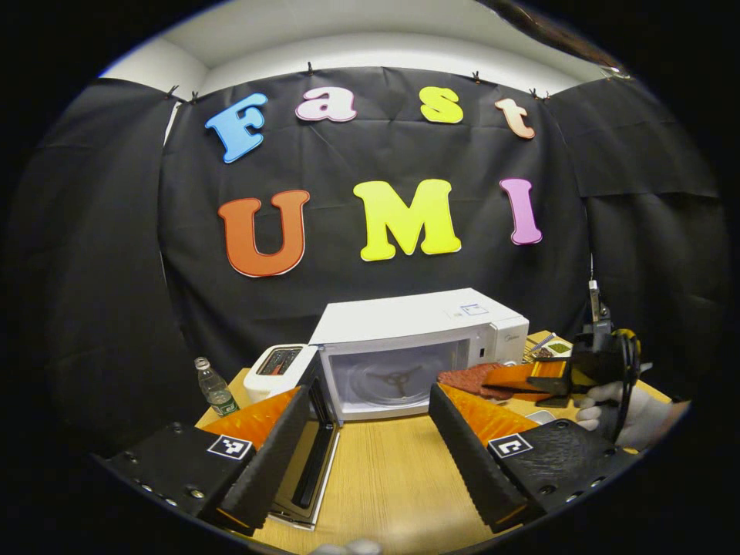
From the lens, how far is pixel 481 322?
396mm

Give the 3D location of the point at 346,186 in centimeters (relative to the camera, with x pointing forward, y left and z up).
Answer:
(73.7, 7.6, 32.9)

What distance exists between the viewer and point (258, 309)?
2.353ft

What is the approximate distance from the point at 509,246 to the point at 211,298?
1046 millimetres

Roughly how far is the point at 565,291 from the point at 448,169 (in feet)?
2.542

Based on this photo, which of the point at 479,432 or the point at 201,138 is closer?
the point at 479,432

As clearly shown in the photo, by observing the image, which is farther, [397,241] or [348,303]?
[397,241]

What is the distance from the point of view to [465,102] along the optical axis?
0.716m

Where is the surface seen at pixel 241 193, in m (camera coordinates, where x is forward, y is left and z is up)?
(0.681, 0.417, 0.309)

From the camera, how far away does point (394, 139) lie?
0.728m

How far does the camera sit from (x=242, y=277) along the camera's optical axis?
70.2 cm

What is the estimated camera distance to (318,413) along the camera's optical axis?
37.2cm

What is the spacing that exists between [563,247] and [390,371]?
35.57 inches

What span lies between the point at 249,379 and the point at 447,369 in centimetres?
44.3

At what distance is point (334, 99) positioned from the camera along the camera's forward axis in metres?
0.674

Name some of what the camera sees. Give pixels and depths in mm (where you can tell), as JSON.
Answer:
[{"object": "microwave door", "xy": [315, 455], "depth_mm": 306}, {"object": "white microwave oven", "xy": [415, 346]}, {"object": "white toaster", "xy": [277, 366], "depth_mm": 453}, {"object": "small bottle", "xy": [216, 388], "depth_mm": 367}]

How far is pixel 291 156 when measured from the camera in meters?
0.695

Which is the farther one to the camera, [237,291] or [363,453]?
[237,291]
